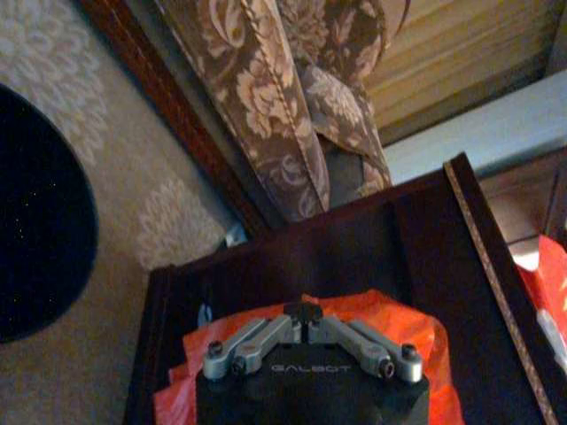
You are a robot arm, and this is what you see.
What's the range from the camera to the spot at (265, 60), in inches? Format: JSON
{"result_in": 29.5}

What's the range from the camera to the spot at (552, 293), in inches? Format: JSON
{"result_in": 18.1}

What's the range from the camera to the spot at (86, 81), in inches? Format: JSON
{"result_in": 28.8}

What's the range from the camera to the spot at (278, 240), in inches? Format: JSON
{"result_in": 28.0}

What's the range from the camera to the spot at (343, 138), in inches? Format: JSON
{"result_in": 50.1}

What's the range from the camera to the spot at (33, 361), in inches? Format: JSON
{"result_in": 20.1}

